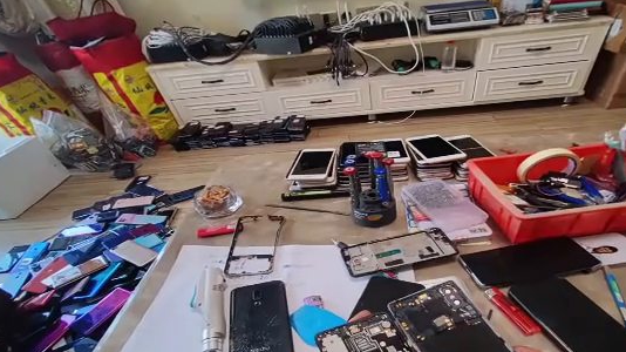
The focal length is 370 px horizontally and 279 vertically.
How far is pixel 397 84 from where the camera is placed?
72.60 inches

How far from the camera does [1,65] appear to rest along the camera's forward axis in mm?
1738

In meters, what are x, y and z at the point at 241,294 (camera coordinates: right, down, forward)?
(-0.101, 0.221, 0.495)

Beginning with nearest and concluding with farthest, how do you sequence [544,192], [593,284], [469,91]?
1. [593,284]
2. [544,192]
3. [469,91]

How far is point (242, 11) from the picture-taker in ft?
6.23

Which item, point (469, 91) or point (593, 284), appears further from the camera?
point (469, 91)

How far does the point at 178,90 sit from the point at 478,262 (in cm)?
178.2

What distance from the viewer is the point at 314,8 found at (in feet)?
6.31

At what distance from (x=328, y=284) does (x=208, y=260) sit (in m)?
0.21

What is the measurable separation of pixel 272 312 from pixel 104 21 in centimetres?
194.8

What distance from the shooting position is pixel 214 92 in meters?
1.89

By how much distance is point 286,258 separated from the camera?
55.5 cm

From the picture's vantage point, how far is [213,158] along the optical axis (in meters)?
1.92

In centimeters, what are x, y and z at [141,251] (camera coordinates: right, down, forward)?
(-52.6, 30.9, 113.0)

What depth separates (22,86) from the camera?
183.2 centimetres

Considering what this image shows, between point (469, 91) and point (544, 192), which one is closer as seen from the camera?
point (544, 192)

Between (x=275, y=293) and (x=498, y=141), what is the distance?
0.68 meters

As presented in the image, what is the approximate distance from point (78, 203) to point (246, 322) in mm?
1626

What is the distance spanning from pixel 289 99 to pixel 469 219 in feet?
4.81

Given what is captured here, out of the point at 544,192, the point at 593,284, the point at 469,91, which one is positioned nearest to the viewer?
the point at 593,284

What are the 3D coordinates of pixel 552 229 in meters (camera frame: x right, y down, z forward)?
(0.343, 0.100, 0.492)

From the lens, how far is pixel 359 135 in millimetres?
1861
